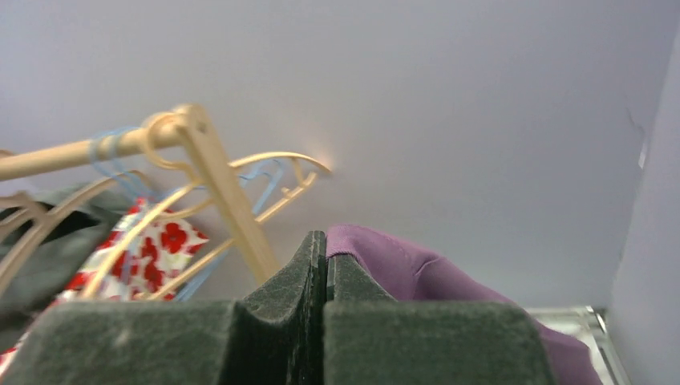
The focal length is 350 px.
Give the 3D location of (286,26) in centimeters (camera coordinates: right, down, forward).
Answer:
(-7.7, -23.4, 48.2)

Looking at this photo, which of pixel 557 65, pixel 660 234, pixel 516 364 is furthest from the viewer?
pixel 660 234

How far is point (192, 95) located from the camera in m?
0.573

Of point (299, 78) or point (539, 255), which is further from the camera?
point (539, 255)

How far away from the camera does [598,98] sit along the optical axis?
465mm

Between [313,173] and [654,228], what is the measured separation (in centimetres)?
52.5

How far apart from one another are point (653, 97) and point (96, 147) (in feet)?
2.284

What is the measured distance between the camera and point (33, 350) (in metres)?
0.031

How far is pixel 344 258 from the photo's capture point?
108mm

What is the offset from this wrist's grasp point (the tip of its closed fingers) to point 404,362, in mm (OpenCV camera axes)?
(11, -4, -119)

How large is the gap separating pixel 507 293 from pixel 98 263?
0.762 meters

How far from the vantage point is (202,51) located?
52.5cm

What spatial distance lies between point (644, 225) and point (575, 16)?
13.35 inches

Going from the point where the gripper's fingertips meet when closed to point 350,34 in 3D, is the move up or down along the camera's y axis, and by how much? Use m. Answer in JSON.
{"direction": "up", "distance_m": 0.238}

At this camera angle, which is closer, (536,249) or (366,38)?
(366,38)

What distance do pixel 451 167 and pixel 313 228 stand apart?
29.7 cm

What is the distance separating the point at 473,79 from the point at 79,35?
0.610m

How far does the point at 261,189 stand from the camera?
665mm

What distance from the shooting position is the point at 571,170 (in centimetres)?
53.4

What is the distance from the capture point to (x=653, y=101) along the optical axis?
0.455 m

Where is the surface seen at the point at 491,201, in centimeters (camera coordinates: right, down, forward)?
(25.5, 1.2, 59.4)

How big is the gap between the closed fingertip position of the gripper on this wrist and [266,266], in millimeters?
359

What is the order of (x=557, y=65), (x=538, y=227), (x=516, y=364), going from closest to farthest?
(x=516, y=364)
(x=557, y=65)
(x=538, y=227)

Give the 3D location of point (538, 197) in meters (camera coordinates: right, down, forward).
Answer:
(0.326, 0.005, 0.573)

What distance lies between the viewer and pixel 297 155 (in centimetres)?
58.1

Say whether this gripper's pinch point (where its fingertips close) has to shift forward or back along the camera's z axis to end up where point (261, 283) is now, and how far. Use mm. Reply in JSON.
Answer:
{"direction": "forward", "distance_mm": 340}
